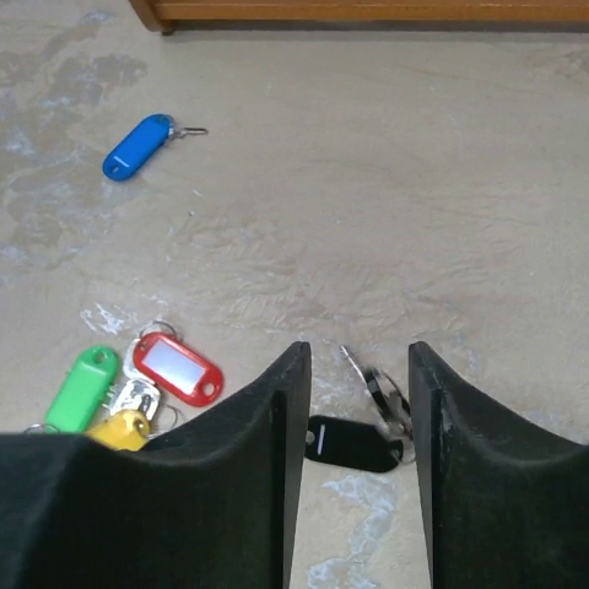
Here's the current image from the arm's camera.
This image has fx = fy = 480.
- In the camera view, does sliding the red-tagged key at x=178, y=368 toward the black-tagged key at x=342, y=442 mean moving it left or right? Format: JSON
- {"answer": "right"}
- If you stood where the camera is, facing the same way, which way, right or left, would you turn your head to look straight at the yellow-tagged key at x=124, y=432? Format: JSON
- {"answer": "left"}
- In which direction, right or left, would the green-tagged key at x=93, y=371 travel across the frame if it were taken away from the middle? Format: JSON
- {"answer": "left"}
- To list the blue-tagged key at x=156, y=129 ahead of the black-tagged key at x=342, y=442 when naming things across the image from one edge to the other, which edge, right or left, do you begin at? Format: JSON
- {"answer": "left"}
- If you index the photo as a matrix with rows counted from the top, does the blue-tagged key at x=156, y=129 sit in an earlier row than the yellow-tagged key at x=124, y=432? Format: JSON
- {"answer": "yes"}
- Gust hitting the green-tagged key at x=93, y=371 on its centre-facing side: would it move left or right in the photo? Format: JSON
- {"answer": "left"}
